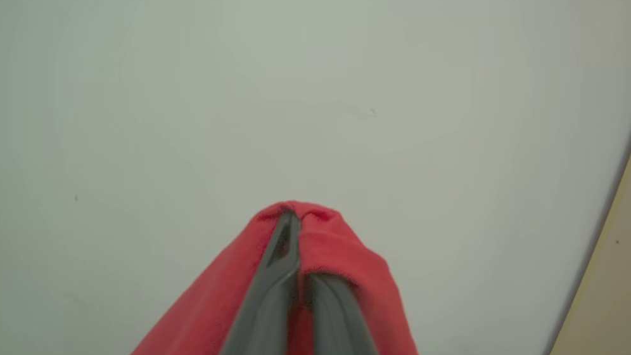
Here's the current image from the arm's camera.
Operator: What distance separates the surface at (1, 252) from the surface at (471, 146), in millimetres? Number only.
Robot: 772
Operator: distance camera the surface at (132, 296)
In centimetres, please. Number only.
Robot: 45.7
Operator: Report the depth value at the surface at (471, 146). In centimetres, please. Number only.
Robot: 59.6
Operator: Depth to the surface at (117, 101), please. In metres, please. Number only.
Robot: 0.419
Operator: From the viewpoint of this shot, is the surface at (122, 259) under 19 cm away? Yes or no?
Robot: no
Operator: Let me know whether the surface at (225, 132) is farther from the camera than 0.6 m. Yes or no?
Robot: no
